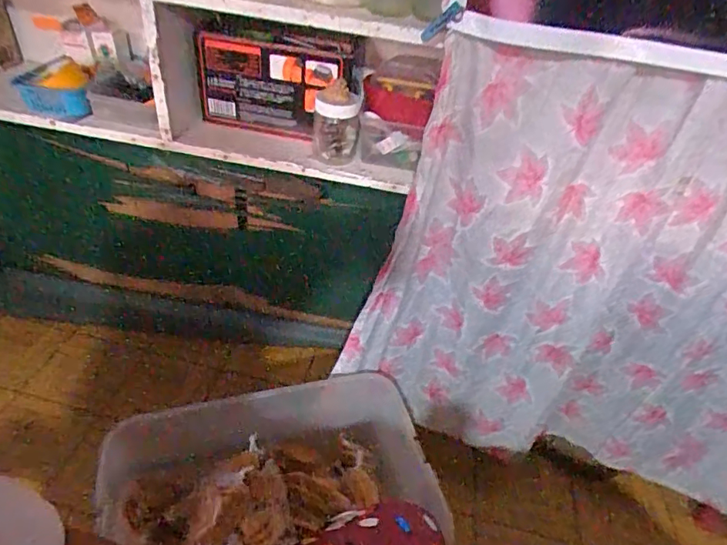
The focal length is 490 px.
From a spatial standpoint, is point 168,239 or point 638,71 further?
point 168,239

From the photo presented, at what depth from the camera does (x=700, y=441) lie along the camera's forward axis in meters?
0.979

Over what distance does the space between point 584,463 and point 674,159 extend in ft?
2.521

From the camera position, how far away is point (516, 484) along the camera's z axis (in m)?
1.093

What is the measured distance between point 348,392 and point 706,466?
751mm

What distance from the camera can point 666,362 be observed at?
0.894m

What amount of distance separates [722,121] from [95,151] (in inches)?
47.71

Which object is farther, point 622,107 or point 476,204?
point 476,204

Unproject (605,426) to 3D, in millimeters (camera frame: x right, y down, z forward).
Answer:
(511, 326, 1045)

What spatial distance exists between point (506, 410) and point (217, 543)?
0.592 m

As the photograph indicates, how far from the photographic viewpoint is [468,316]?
866 millimetres

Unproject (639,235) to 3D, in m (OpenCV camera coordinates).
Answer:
(0.396, -0.054, 0.711)

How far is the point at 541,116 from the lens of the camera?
2.088ft

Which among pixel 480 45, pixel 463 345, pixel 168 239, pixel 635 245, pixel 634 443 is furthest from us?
pixel 168 239

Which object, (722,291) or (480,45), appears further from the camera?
(722,291)

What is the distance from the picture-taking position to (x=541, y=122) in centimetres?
64.0

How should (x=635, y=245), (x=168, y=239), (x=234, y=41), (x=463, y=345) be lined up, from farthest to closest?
(x=168, y=239)
(x=463, y=345)
(x=234, y=41)
(x=635, y=245)

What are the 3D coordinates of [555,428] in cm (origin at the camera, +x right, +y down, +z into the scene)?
(43.3, 35.1, 111.4)

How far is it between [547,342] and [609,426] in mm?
318

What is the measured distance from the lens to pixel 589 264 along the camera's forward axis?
0.768 metres

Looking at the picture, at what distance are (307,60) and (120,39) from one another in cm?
47.6

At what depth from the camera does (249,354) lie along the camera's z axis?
55.01 inches

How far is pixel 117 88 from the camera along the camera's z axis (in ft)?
3.230
